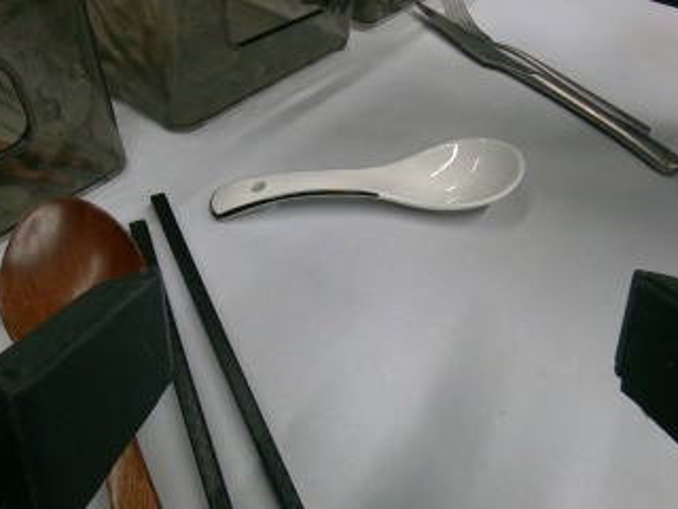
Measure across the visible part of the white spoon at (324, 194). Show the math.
Physical size ≈ 13.3 cm
Edges: (213, 210), (521, 166)
Apparent size = sqrt((521 - 213)^2 + (210 - 166)^2) = 311 px
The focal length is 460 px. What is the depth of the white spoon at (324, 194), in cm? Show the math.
Distance from the camera = focal length * physical size / apparent size = 460 * 13.3 / 311 = 19.7 cm
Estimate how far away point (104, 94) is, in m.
0.173
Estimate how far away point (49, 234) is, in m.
0.151
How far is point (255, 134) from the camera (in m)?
0.229
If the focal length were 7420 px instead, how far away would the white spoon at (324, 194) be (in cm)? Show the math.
Distance from the camera = focal length * physical size / apparent size = 7420 * 13.3 / 311 = 317.3 cm
